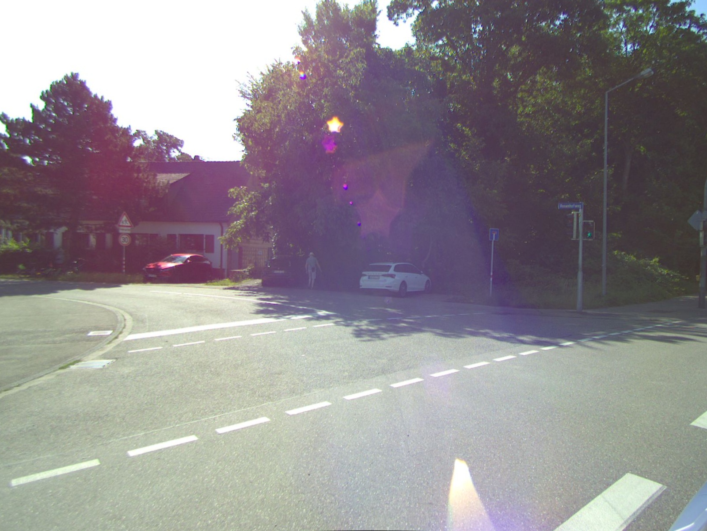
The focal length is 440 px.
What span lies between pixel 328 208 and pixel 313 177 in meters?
2.36

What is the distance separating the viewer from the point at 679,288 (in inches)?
842

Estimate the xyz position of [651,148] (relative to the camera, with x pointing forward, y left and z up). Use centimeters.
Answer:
(3009, -2112, 796)

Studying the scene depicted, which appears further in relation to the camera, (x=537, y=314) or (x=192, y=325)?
(x=537, y=314)

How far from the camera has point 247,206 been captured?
21.0 metres

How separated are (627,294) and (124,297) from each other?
19004mm

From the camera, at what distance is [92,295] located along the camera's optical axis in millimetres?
15238

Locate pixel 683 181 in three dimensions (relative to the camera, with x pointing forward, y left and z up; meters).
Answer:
(28.82, -22.45, 5.48)

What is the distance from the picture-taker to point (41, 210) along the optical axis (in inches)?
1007

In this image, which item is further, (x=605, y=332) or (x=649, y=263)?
(x=649, y=263)

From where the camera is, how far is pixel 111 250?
27.8m

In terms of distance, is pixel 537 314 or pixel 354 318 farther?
pixel 537 314

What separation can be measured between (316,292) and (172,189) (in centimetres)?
1809

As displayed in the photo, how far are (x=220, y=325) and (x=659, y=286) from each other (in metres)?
20.1

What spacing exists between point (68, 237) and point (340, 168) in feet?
60.9

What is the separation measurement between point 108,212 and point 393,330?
2361 cm

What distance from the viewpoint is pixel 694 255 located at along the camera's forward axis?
25.2 meters

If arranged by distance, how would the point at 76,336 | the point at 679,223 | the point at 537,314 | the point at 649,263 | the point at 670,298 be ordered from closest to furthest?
the point at 76,336, the point at 537,314, the point at 670,298, the point at 649,263, the point at 679,223

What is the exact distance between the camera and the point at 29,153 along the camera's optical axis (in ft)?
77.4

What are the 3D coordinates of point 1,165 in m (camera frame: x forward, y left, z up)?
(23.78, 18.40, 5.07)

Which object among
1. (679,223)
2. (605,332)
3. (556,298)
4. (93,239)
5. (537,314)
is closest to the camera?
(605,332)

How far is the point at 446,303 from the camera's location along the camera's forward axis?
599 inches

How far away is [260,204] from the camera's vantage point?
73.9ft
